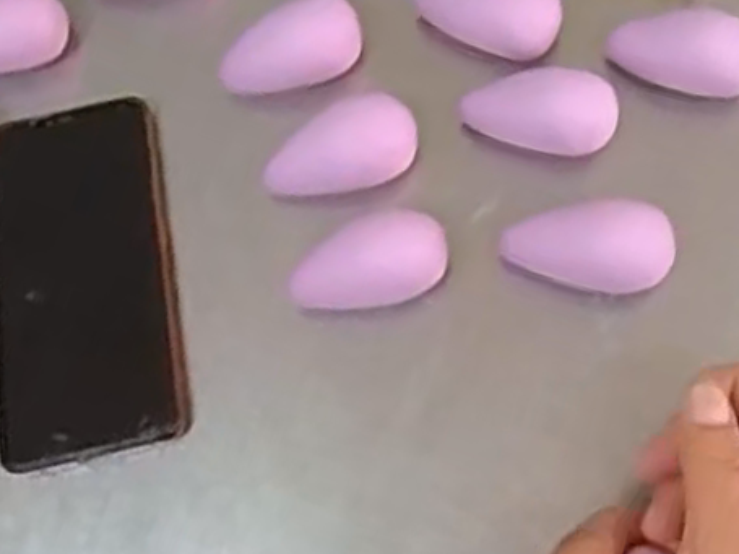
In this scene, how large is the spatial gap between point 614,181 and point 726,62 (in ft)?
0.237

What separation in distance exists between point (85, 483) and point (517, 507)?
0.570 feet

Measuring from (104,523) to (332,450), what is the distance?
0.308 feet

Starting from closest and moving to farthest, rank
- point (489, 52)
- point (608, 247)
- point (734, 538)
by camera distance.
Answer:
point (734, 538) → point (608, 247) → point (489, 52)

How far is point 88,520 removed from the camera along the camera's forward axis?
0.475 m

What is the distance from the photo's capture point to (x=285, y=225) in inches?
19.99

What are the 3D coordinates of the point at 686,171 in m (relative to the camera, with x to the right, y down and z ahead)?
(0.142, -0.047, 0.493)

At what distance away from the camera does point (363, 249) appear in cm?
47.3

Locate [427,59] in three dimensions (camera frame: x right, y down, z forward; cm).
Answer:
(2.8, -10.4, 53.2)

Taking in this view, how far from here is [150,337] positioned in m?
0.490

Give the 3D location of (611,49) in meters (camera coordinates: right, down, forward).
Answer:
(0.111, -0.104, 0.503)

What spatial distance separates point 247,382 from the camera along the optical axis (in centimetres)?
48.3

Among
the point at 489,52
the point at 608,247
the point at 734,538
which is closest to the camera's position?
the point at 734,538

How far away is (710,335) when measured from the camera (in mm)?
464

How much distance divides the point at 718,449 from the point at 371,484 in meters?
0.154

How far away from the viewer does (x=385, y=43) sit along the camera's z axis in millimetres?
535

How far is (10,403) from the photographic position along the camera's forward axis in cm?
48.4

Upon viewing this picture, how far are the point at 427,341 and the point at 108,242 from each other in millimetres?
147

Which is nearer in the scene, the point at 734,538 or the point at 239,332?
the point at 734,538

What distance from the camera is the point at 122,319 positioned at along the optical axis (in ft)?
1.622

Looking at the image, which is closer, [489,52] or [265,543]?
[265,543]

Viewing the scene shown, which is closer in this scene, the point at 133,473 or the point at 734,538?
the point at 734,538

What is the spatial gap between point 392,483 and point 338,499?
22 mm
